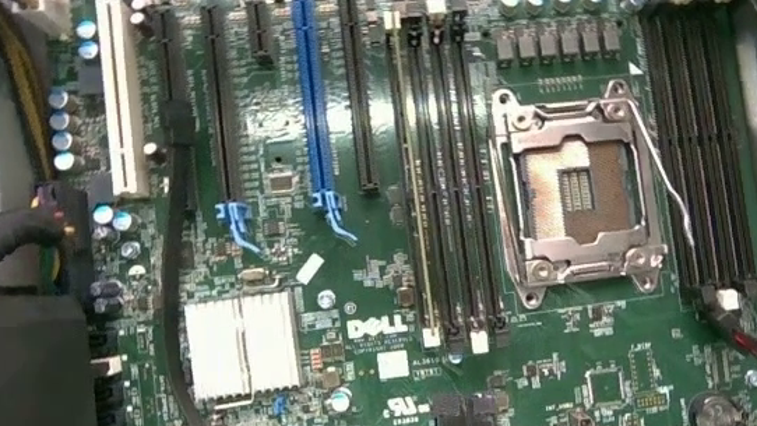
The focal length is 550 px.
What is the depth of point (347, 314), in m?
0.25
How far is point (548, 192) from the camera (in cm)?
25.6
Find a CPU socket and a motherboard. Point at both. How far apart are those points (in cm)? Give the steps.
CPU socket: pixel (570, 161), depth ≈ 25.8 cm
Motherboard: pixel (474, 180), depth ≈ 25.4 cm
Gap in the image plane ≈ 4.6 cm
Depth gap = 25.8 − 25.4 = 0.4 cm
Distance = √(gap in the image plane² + depth gap²) = √(4.6² + 0.4²) = 4.6 cm
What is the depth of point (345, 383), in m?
0.25
